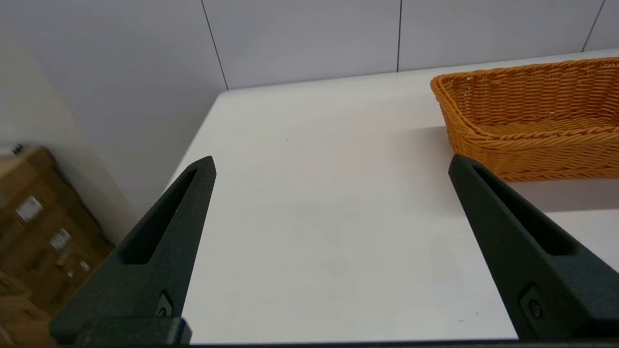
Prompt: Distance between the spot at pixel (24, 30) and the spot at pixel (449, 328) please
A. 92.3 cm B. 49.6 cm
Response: A

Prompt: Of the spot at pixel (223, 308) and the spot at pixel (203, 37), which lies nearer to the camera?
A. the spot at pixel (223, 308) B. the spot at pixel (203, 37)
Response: A

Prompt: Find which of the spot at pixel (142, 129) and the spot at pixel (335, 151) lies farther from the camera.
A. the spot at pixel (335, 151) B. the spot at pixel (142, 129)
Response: B

